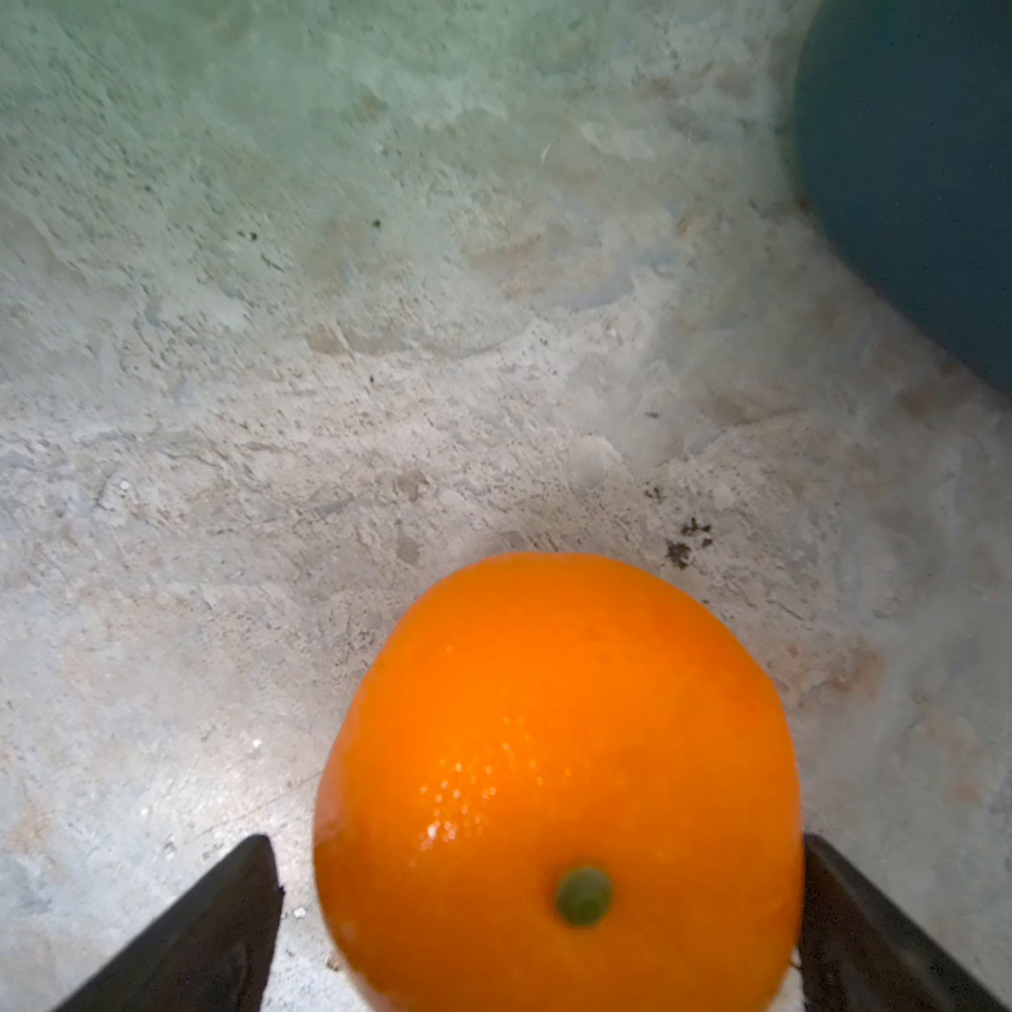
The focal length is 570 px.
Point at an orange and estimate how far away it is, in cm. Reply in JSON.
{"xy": [554, 771], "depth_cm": 6.9}
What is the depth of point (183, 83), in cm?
13.2
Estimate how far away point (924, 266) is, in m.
0.109
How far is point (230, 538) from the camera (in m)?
0.127
